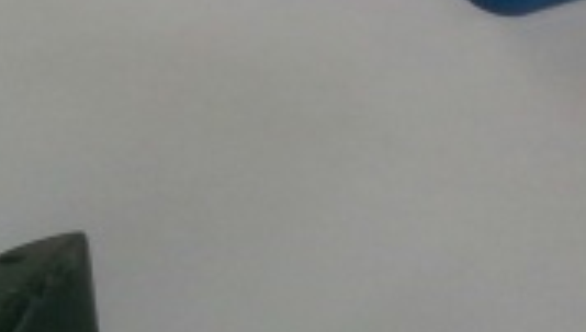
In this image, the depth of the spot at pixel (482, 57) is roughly 10.3 inches.
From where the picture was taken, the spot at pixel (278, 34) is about 10.1 inches away.
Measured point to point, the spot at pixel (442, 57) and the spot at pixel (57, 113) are 5.2 inches apart.
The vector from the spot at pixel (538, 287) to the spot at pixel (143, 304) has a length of 4.1 inches.
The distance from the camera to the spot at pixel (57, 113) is 8.5 inches.
